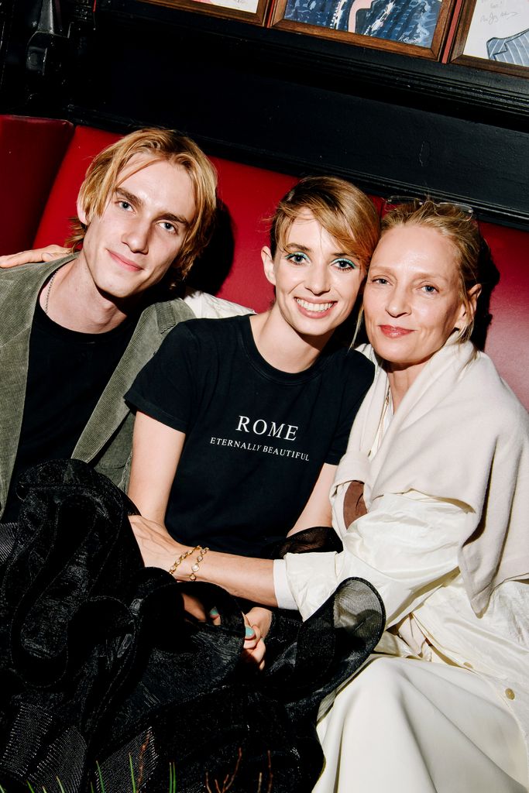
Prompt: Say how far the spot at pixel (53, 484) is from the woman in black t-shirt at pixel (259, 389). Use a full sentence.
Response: The real-world distance between the spot at pixel (53, 484) and the woman in black t-shirt at pixel (259, 389) is approximately 0.42 m.

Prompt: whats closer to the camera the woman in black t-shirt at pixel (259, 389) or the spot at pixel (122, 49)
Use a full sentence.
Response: Out of the woman in black t-shirt at pixel (259, 389) and the spot at pixel (122, 49), closest to the camera is the woman in black t-shirt at pixel (259, 389).

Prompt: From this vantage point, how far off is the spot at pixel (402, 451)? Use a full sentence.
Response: Measured from the camera, the spot at pixel (402, 451) is 1.72 m away.

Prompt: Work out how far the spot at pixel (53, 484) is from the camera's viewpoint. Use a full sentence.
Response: From the lens, the spot at pixel (53, 484) is about 1.62 m away.

